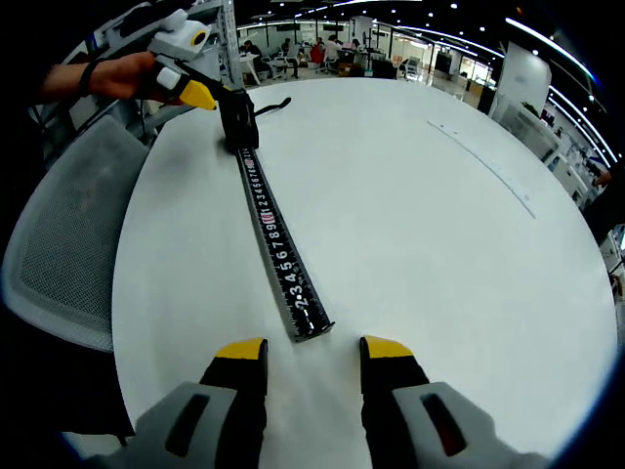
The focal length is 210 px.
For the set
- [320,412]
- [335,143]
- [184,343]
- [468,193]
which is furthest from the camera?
[335,143]

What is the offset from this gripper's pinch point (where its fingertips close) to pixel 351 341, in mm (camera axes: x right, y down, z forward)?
(20, 5, 0)

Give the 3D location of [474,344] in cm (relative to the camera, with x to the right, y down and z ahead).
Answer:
(12.7, 8.2, 11.4)

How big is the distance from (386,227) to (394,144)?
0.557 feet

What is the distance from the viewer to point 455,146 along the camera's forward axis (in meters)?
0.289

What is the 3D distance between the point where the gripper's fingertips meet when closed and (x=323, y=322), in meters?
0.015

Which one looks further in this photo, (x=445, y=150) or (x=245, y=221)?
(x=445, y=150)

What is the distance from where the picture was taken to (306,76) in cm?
349.1

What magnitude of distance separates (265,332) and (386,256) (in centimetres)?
11.0

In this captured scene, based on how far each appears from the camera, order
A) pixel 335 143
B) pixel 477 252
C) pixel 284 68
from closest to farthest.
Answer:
1. pixel 477 252
2. pixel 335 143
3. pixel 284 68

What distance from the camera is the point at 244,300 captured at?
0.142 meters

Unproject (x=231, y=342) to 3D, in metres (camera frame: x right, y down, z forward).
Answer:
(-0.059, 0.070, 0.124)

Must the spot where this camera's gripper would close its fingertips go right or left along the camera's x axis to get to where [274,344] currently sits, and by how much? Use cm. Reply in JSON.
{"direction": "left", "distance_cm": 3.2}

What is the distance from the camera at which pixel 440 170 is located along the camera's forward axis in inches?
9.28

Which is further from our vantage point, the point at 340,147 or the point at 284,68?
the point at 284,68

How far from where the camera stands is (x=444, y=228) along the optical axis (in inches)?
7.05

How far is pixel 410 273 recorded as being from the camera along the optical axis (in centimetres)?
15.3

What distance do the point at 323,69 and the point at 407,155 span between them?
553.0cm

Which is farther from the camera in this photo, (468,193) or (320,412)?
(468,193)

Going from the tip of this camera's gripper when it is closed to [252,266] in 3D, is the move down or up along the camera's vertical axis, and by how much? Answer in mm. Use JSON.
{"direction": "up", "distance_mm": 42}

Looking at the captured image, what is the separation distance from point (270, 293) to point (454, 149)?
1.226 feet

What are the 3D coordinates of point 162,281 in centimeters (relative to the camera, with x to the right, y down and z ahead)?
(-14.0, 3.6, 14.8)

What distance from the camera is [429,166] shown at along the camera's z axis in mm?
239

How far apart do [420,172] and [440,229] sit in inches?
3.66

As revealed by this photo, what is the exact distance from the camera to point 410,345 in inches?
4.78

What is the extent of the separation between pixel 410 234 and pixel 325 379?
0.459 feet

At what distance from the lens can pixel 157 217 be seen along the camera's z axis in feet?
0.633
